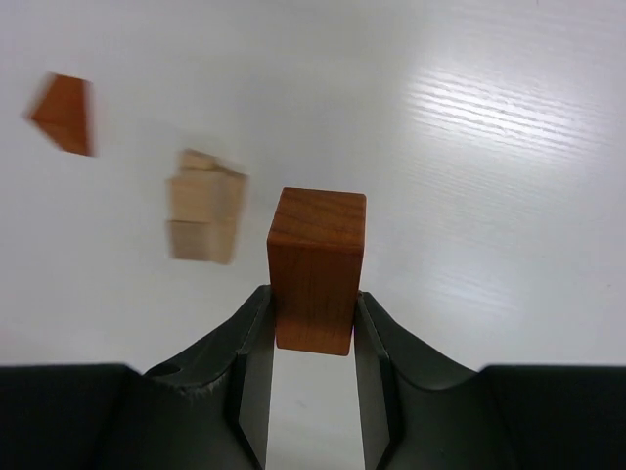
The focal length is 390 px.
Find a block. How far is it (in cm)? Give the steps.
Position in the image: (316, 239)
Opposite edges: (269, 265), (359, 275)
Size in the image = √((359 − 269)² + (275 − 265)²) = 91 px
Actual size ≈ 2.9 cm
Depth = focal length × actual size ÷ size in the image = 390 × 2.9 ÷ 91 = 12.4 cm
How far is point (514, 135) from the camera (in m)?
0.254
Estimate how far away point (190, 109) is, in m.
0.283
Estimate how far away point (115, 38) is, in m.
0.271
